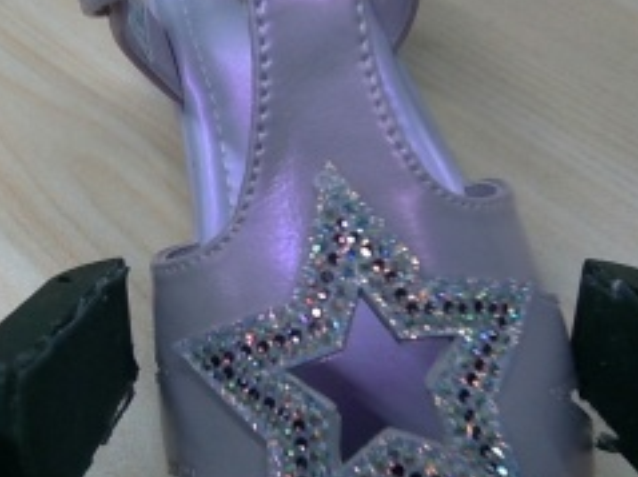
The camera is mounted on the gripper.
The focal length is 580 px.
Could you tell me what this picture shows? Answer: A close-up of a shiny purple sandal with a glittery star on it, lying on a pale wood-grain surface between two dark gripper fingers.
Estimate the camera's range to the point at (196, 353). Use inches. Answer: It's 3.0 in away.
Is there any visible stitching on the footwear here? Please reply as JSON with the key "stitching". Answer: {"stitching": "yes"}
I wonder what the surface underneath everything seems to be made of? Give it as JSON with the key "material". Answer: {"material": "wood or wood-look laminate"}
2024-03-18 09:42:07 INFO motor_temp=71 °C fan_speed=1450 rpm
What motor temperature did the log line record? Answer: The log recorded a motor temperature of 71 °C.
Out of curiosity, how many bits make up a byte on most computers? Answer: Eight bits
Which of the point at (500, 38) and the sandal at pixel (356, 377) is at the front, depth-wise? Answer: The sandal at pixel (356, 377) is nearer.
